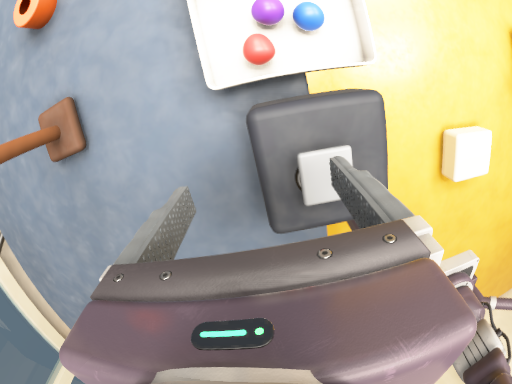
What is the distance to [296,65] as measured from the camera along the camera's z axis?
295mm

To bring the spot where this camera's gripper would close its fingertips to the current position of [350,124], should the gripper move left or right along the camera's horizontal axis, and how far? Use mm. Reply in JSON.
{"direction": "right", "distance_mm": 98}

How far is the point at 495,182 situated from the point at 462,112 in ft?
2.480

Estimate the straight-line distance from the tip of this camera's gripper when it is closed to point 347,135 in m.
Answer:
0.126

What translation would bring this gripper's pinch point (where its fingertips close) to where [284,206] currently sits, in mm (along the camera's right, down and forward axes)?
(30, 22, 95)

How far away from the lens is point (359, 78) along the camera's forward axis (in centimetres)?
106.2

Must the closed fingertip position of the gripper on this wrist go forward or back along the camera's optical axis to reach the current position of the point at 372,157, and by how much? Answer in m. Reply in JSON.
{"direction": "forward", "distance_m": 0.068}

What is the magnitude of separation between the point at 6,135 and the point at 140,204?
405mm

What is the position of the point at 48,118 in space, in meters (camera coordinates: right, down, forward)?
(-0.364, -0.129, 0.302)

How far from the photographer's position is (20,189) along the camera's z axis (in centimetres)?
38.9

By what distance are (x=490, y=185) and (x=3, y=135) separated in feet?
8.521

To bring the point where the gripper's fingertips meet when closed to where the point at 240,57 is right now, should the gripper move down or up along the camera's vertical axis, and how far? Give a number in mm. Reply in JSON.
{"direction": "up", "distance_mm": 176}

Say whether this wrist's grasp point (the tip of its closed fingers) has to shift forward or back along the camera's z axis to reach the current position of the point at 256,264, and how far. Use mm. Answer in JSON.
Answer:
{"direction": "back", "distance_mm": 116}

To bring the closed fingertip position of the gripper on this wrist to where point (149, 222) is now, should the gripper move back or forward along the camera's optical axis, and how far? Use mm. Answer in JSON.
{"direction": "back", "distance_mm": 49}

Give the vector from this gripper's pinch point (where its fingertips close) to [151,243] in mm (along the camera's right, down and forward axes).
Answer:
(-58, 32, -67)

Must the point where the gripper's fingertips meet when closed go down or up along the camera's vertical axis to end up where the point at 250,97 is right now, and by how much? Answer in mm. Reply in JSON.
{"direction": "up", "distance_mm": 126}

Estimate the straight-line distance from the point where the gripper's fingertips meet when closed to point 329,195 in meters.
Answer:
0.108

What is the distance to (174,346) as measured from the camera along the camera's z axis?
0.046 meters

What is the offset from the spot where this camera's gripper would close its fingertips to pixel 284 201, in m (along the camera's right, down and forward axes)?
(0.030, 0.016, 0.093)

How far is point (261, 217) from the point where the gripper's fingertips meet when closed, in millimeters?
216
